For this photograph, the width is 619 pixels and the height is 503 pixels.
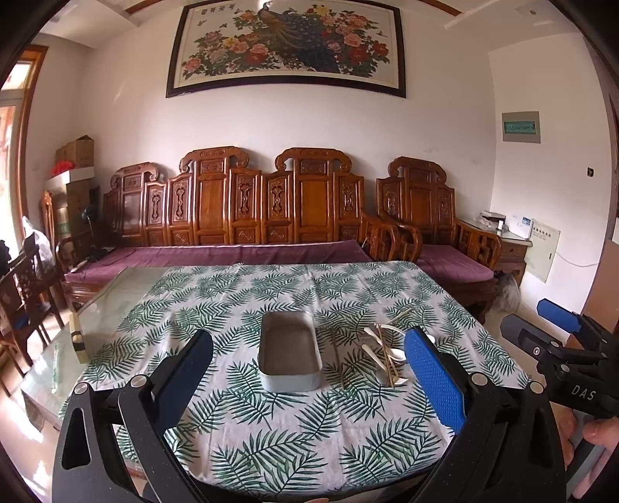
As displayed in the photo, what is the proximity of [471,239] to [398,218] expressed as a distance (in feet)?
1.935

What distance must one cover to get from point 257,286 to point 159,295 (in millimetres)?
358

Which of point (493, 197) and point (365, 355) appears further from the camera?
point (493, 197)

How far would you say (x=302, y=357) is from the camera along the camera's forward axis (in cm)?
50.8

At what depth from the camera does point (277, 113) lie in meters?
1.408

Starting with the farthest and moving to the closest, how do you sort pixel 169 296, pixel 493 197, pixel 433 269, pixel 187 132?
pixel 493 197 → pixel 187 132 → pixel 433 269 → pixel 169 296

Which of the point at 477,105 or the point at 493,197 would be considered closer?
the point at 477,105

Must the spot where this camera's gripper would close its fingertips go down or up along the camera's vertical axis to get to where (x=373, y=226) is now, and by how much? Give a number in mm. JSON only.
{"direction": "up", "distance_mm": 254}

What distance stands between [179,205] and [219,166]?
40.7cm

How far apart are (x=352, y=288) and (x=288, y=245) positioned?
2.588 feet

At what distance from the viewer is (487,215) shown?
1.610 m

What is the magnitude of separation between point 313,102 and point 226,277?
134.0 cm

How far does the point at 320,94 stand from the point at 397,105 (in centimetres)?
58.9

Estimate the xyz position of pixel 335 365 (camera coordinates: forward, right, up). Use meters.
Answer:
(0.487, 0.058, -0.223)

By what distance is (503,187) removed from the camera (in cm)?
156.2

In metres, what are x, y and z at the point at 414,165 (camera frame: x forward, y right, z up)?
(1.565, 0.800, 0.738)

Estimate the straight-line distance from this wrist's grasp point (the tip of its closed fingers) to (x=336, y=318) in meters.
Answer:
0.538

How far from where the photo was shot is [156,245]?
4.961 ft

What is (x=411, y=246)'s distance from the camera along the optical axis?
3.874ft

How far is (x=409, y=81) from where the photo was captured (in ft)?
4.377

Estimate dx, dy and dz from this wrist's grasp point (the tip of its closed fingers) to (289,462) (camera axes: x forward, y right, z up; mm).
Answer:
(144, -31, -275)

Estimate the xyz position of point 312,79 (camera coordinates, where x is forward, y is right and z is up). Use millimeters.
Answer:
(1306, 23, 1291)

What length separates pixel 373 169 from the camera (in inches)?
62.98

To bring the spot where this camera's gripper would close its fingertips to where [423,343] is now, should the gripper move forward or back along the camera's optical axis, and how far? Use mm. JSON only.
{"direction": "back", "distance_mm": 32}

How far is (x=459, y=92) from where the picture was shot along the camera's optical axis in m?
1.354

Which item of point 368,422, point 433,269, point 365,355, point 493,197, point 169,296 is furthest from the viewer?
point 493,197

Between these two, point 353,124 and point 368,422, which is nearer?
point 368,422
